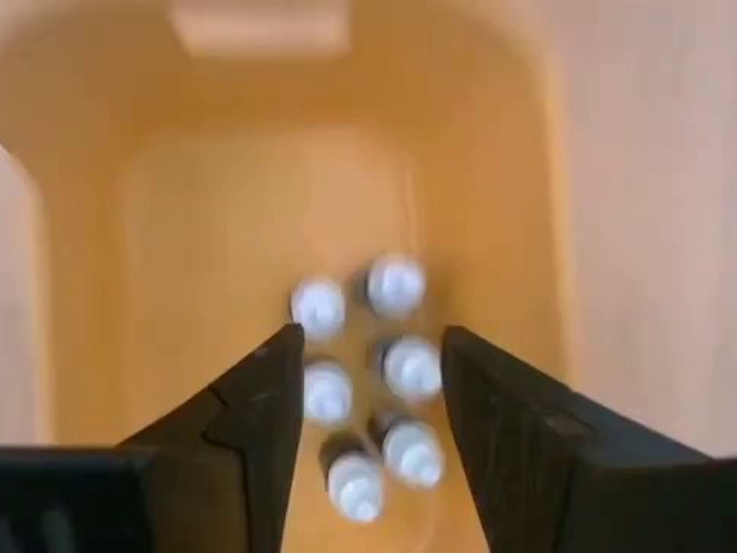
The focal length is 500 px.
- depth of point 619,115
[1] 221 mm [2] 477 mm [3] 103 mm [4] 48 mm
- [1]
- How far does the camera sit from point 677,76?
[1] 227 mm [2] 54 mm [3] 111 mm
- [1]
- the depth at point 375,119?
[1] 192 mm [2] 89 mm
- [1]
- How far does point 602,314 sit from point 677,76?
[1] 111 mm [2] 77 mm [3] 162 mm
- [1]
